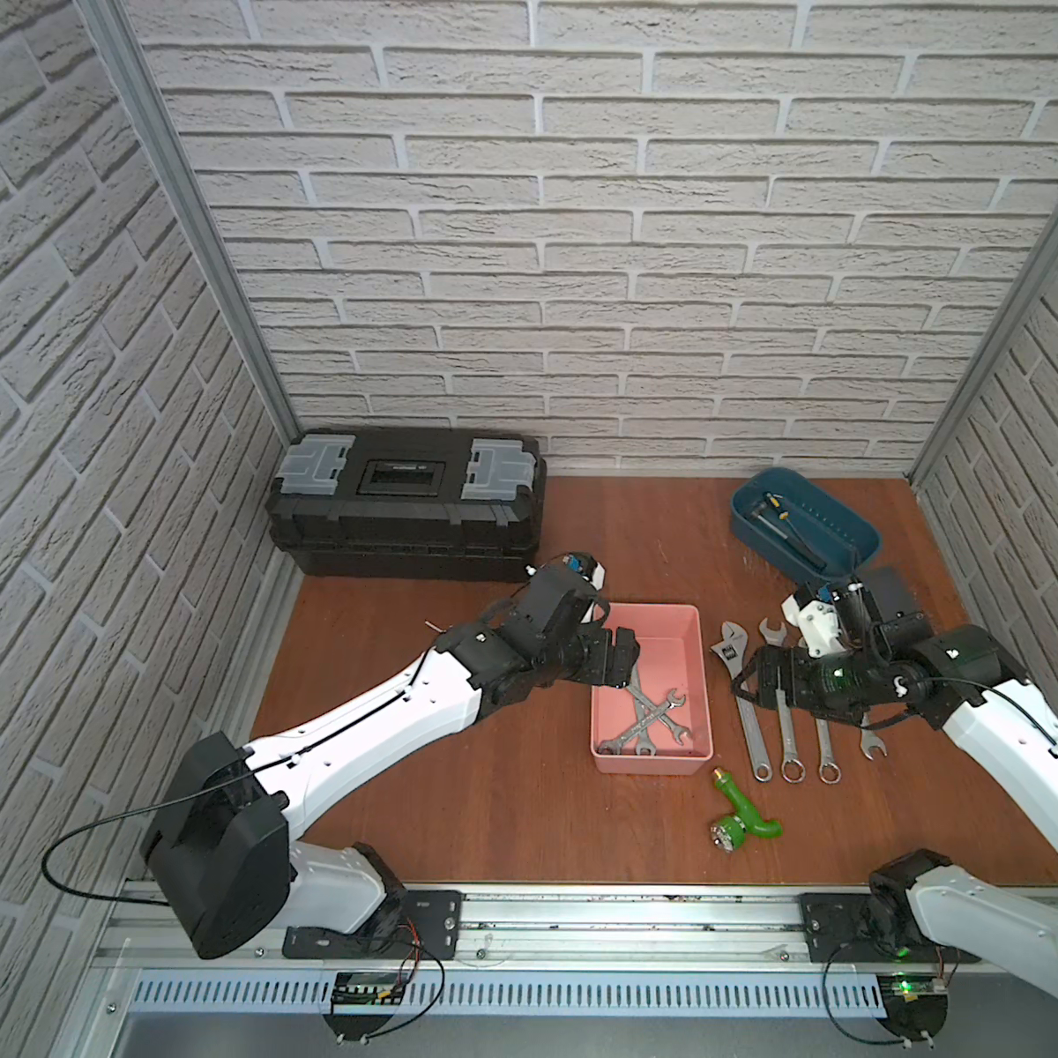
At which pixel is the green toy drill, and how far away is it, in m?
(728, 834), 0.792 m
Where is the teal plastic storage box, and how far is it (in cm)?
(823, 545), 114.2 cm
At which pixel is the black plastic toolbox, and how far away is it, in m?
(477, 503), 0.930 m
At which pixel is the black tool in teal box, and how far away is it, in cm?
(770, 508), 117.0 cm
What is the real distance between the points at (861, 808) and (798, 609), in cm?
32.9
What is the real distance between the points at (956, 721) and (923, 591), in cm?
62.4
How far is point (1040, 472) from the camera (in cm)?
94.2
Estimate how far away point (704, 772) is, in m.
0.862
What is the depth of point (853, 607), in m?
0.610
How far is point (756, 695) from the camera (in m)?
0.680
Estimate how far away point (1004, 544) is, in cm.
102.4
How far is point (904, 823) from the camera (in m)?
0.840
